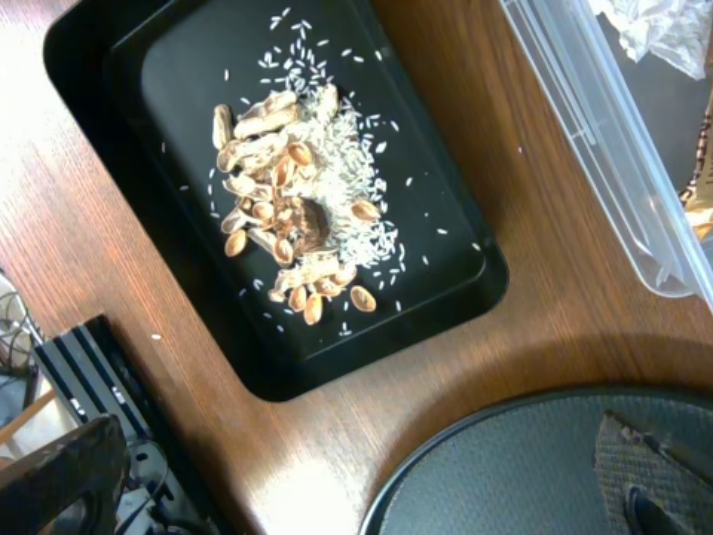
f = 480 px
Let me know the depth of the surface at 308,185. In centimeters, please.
~31.3 cm
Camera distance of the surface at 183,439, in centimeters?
~39.6 cm
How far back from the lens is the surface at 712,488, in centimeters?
~6.4 cm
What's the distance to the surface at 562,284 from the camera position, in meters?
~0.309 m
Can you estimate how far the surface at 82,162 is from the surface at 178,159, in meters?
~0.076 m
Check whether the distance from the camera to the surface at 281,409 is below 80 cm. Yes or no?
yes
